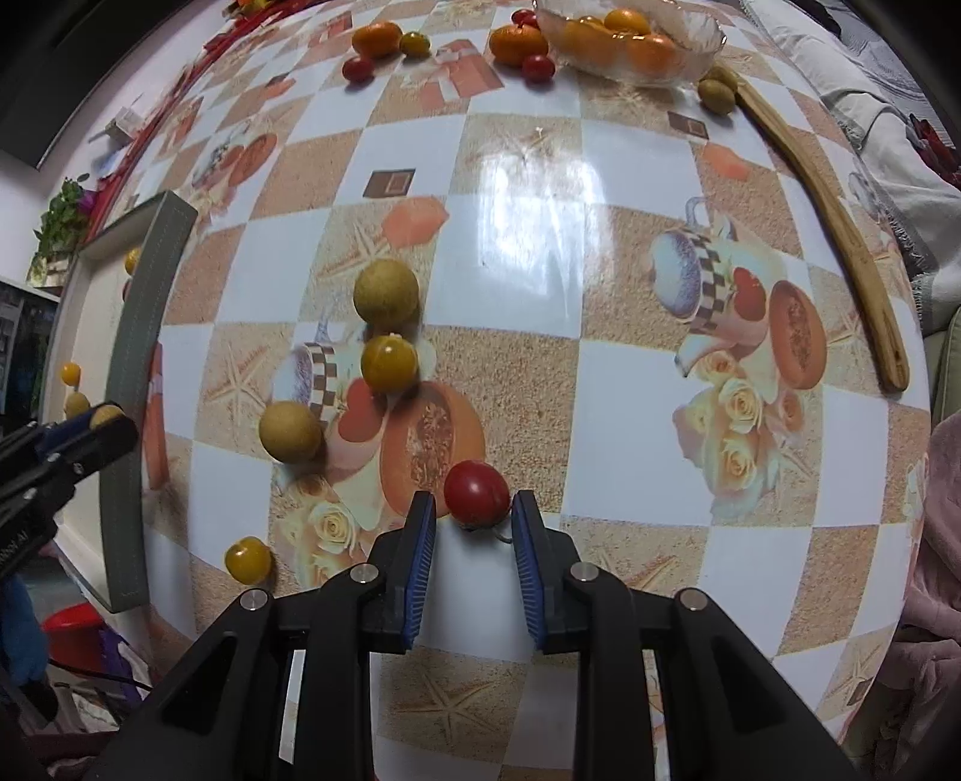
<question>Viewing this image upside down (turned, not mirrored), which side of the yellow fruit at (292,432) is the red cherry tomato at (475,489) on, left or right?</question>
<answer>Left</answer>
<question>Which way, right or left, would the red cherry tomato at (475,489) travel in the picture if someone kicked it straight away from the yellow fruit at (292,432)?</question>
<answer>Right</answer>
